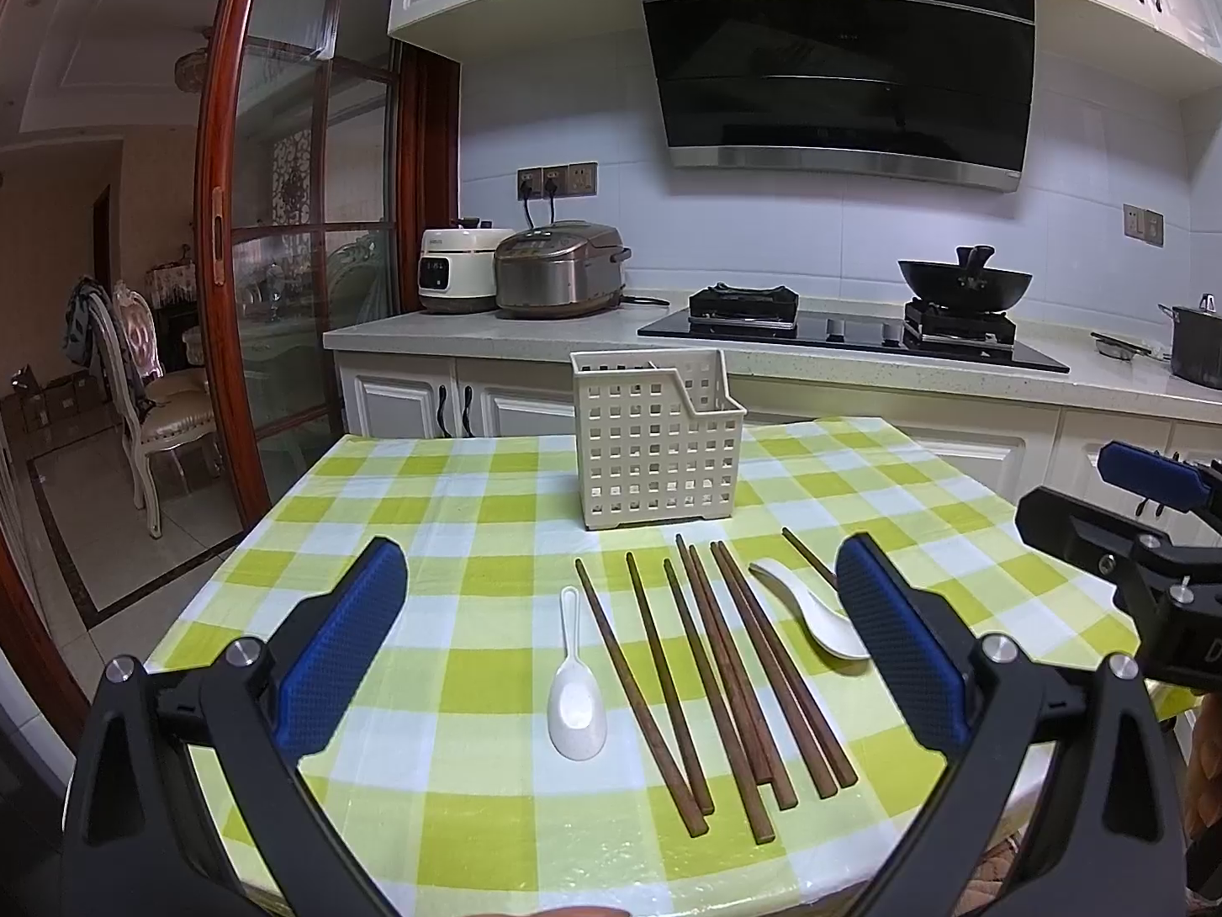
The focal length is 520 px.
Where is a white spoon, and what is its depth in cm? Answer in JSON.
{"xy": [574, 694], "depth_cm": 25.1}
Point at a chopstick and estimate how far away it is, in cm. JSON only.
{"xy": [691, 815], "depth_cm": 18.6}
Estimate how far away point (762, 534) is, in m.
0.449
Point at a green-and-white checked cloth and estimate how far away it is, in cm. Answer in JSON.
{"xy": [444, 781], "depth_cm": 20.2}
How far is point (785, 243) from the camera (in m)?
1.262
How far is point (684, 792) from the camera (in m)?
0.202
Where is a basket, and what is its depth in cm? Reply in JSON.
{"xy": [658, 416], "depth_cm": 43.5}
